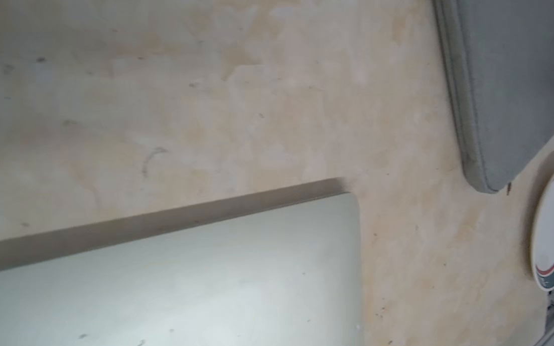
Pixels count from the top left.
real distance pixel <467, 312> to pixel <266, 240> (centimetres) = 29.9
depth order pixel <266, 240> vs pixel <520, 15> - farther = pixel <520, 15>
pixel <217, 2> depth value (centimetres) = 19.5
distance camera to pixel <239, 139> (centimetres) = 20.5
depth diff pixel <467, 312> - pixel <464, 52> (centimetres) = 8.3
pixel <353, 110> camera range (centimetres) = 25.1
